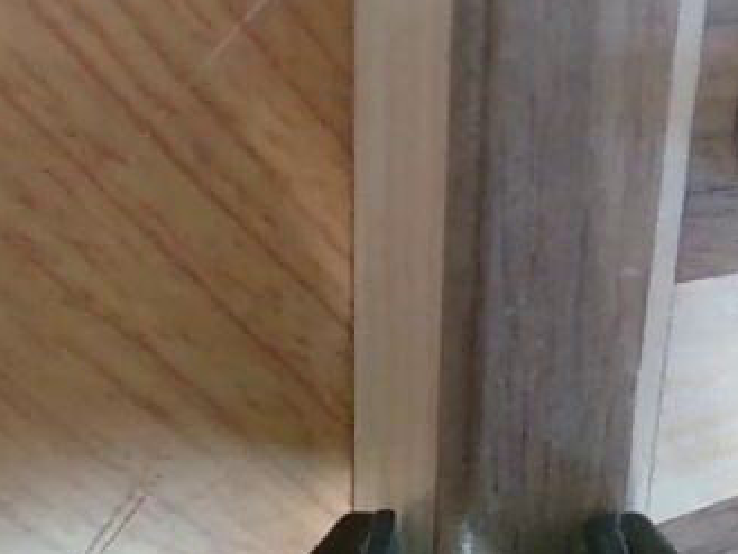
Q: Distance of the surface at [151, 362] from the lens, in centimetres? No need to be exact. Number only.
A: 9
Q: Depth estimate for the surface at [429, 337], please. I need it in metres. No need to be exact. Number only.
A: 0.08
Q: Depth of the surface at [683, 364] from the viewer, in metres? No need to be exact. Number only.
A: 0.09
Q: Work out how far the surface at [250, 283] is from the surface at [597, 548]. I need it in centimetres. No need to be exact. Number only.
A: 4
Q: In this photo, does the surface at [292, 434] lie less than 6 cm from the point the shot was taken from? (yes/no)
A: No
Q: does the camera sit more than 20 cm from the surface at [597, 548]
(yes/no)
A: No
